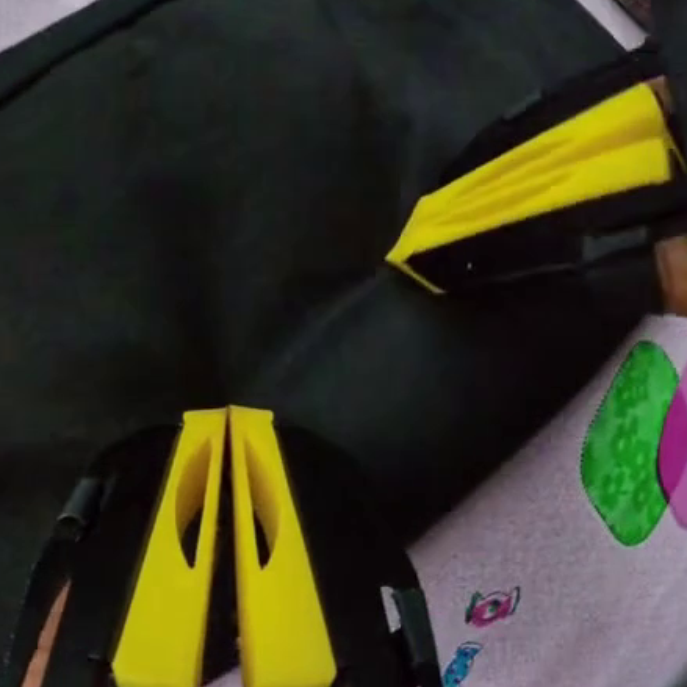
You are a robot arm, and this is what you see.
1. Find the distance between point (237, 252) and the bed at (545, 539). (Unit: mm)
Roughly 269 millimetres.
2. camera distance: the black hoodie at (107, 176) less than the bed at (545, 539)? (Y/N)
Y.
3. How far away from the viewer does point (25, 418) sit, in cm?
Approximately 15.4 centimetres.
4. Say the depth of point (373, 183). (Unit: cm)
That's 21.0 centimetres.
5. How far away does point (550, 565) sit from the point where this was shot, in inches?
11.0 inches.
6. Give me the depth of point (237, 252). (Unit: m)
0.180 metres.
